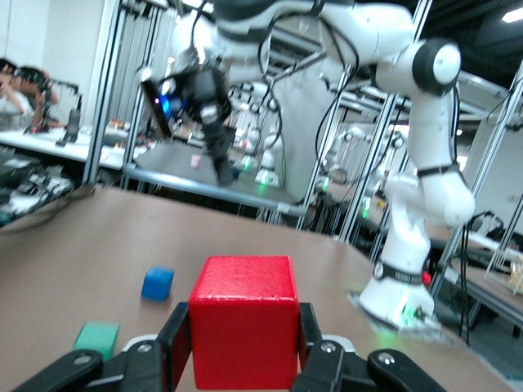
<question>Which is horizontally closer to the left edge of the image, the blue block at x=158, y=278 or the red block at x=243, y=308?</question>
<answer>the blue block</answer>
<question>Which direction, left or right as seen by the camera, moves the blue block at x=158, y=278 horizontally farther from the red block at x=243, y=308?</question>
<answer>left</answer>
